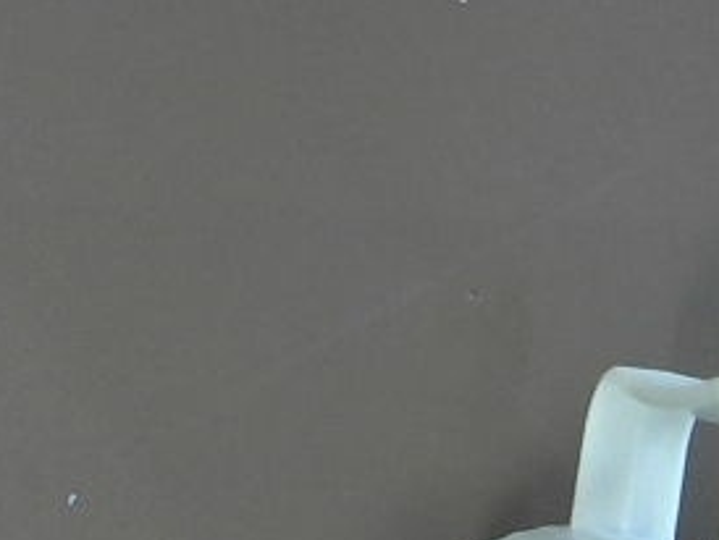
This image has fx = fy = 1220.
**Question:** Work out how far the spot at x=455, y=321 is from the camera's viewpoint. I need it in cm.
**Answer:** about 25.0 cm

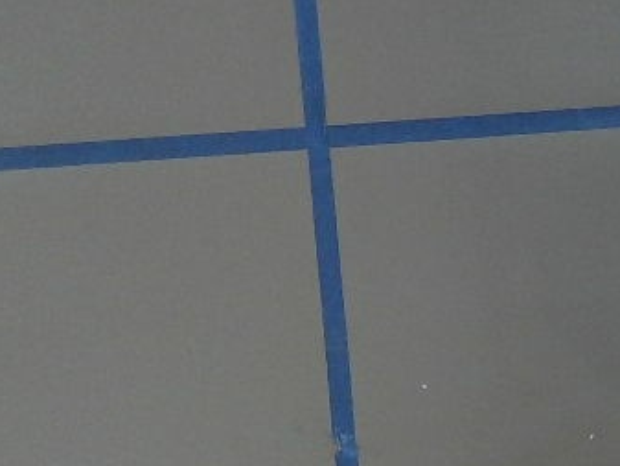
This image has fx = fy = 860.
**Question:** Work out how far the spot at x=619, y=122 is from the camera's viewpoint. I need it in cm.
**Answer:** about 37.7 cm

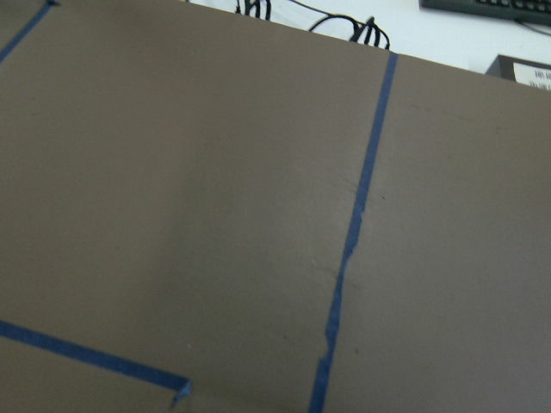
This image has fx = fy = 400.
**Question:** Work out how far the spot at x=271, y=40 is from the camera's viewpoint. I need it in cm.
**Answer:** about 46.1 cm

